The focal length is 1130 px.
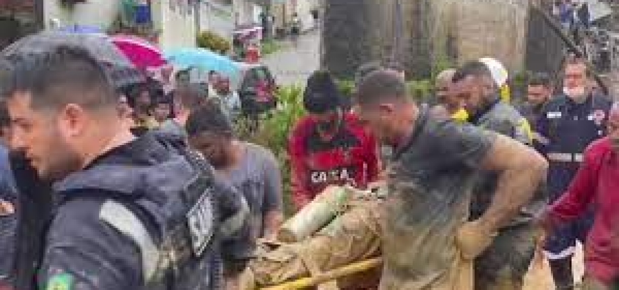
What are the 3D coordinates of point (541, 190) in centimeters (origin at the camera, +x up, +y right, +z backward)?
(-22, 115, -557)

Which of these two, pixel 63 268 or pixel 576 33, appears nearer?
pixel 63 268

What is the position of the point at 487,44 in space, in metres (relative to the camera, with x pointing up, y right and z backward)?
(1.45, 2.57, -16.30)

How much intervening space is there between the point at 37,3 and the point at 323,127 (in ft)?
23.7

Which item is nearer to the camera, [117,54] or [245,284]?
[117,54]

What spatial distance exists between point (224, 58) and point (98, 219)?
1300 cm

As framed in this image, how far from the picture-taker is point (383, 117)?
15.5ft

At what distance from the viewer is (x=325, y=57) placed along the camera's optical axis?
14.2 m

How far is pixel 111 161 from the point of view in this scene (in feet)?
7.04

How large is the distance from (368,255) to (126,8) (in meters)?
12.3

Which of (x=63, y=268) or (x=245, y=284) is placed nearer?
(x=63, y=268)

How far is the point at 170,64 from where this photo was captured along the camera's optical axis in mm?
7641

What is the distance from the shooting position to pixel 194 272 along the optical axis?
7.59ft

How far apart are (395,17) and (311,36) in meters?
42.2

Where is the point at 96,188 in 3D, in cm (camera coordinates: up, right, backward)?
(-8, -39, -205)

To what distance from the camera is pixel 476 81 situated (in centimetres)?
627

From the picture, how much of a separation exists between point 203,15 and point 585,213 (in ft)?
98.4

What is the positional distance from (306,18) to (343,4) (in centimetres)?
5106

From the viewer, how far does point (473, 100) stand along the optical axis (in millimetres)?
6281

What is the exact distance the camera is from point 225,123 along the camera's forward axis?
15.9 ft

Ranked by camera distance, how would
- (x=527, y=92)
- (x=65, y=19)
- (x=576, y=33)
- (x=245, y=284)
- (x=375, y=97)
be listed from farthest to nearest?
(x=576, y=33)
(x=65, y=19)
(x=527, y=92)
(x=375, y=97)
(x=245, y=284)

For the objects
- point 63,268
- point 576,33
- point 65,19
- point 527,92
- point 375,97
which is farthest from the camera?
point 576,33

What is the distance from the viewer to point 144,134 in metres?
2.33
